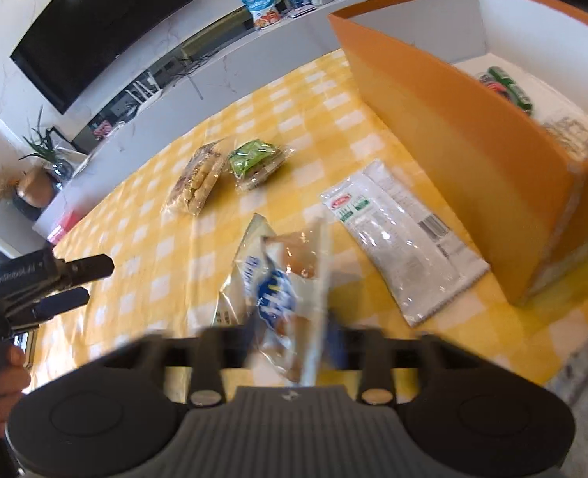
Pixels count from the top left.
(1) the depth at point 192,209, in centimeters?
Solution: Somewhere near 30.2 cm.
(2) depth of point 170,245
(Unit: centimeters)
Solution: It's about 31.5 cm away.
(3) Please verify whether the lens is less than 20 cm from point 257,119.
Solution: Nope.
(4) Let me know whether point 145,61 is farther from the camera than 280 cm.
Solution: Nope.
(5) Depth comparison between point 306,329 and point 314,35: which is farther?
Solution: Point 314,35, by depth.
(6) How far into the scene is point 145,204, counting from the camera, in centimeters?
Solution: The camera is 40.9 cm from point 145,204.
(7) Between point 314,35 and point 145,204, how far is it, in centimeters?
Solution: Roughly 136.5 cm.
